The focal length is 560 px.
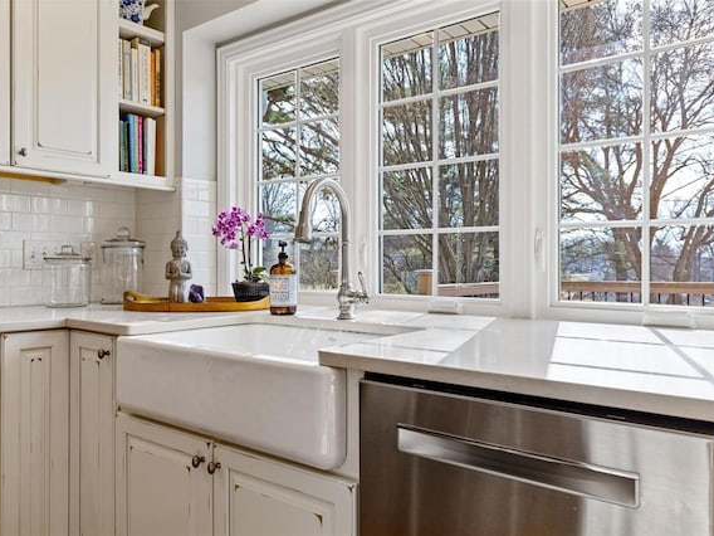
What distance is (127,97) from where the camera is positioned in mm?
2439

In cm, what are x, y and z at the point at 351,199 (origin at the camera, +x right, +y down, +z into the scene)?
(-2, -27, 226)

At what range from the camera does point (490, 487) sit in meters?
0.96

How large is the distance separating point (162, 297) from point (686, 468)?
6.87 ft

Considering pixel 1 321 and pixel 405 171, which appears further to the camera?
pixel 405 171

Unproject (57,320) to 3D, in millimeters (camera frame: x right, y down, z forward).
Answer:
(-1000, 174, 1857)

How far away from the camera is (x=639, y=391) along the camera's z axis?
83 centimetres

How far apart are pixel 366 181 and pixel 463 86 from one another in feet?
1.68

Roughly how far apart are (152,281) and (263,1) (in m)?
1.34

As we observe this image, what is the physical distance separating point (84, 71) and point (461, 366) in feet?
6.55

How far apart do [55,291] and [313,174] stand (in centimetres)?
119

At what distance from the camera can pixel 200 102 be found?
2.64 metres

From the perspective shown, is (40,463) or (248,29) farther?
(248,29)

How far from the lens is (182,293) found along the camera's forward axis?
7.15ft

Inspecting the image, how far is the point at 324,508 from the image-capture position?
3.95 feet

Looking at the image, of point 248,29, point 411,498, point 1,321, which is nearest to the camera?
point 411,498

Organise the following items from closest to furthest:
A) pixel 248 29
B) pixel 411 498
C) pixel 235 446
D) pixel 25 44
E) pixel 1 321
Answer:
pixel 411 498 → pixel 235 446 → pixel 1 321 → pixel 25 44 → pixel 248 29

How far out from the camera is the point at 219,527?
140 cm

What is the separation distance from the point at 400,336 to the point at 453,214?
2.49 feet

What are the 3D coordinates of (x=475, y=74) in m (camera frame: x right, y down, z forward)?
(0.42, -0.68, 1.99)

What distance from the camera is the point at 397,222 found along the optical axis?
86.1 inches

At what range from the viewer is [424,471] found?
1.04 meters
